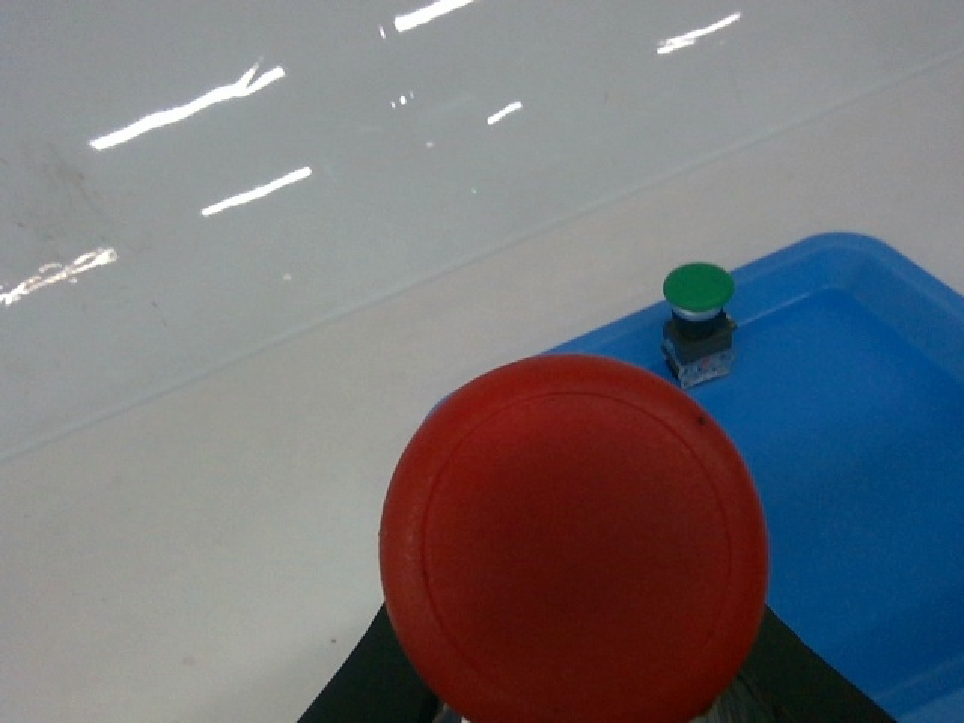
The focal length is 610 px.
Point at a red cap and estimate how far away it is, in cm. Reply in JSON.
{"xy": [573, 549], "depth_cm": 6.0}
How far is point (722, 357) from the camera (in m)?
0.369
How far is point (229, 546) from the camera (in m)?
0.400
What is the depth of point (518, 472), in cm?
6.2
